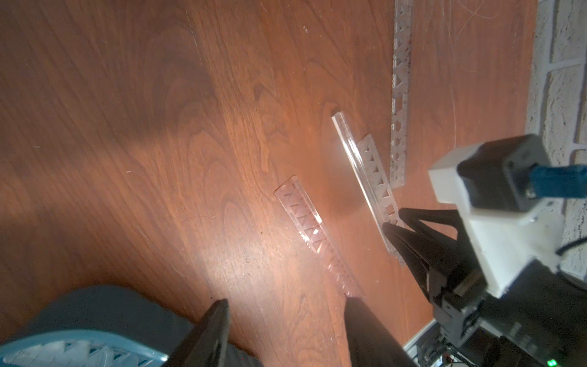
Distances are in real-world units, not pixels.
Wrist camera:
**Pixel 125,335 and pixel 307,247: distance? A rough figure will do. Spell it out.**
One hundred seventy-one millimetres

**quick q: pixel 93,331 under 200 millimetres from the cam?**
Yes

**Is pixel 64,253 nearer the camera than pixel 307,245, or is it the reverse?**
Pixel 64,253

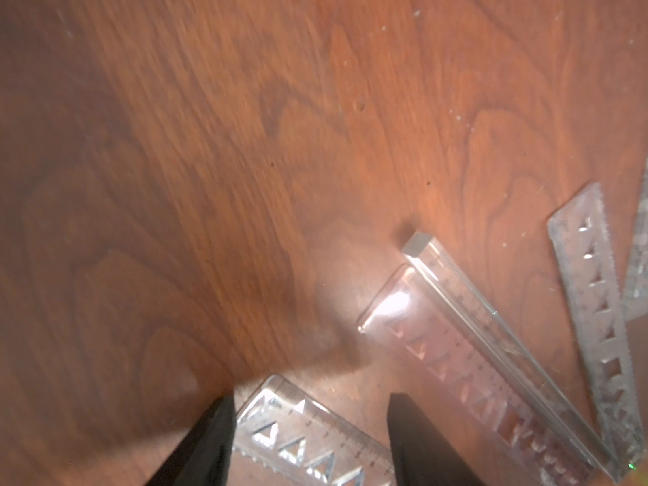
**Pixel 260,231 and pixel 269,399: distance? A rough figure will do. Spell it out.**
Fifty-nine millimetres

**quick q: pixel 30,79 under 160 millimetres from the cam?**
Yes

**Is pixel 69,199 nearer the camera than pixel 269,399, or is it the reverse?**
Pixel 69,199

